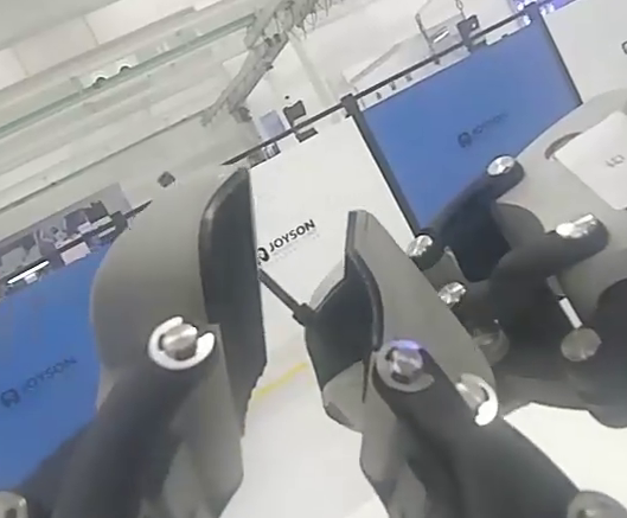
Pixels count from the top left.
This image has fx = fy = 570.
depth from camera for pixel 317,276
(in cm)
323

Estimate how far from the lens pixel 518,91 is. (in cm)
347

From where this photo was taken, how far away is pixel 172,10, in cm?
601

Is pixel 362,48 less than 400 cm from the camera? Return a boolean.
false

